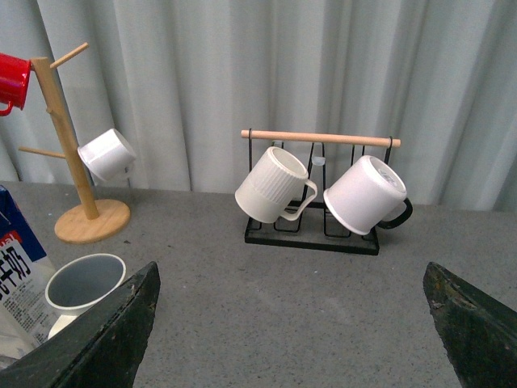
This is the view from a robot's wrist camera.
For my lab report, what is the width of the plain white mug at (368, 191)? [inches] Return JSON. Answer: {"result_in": 4.3}
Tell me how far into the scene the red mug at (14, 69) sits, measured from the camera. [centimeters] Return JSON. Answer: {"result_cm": 42.6}
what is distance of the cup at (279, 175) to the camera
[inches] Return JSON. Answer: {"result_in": 18.3}
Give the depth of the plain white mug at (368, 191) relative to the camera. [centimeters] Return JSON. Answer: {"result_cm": 44.7}
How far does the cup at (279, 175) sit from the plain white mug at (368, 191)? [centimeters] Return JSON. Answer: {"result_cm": 12.7}
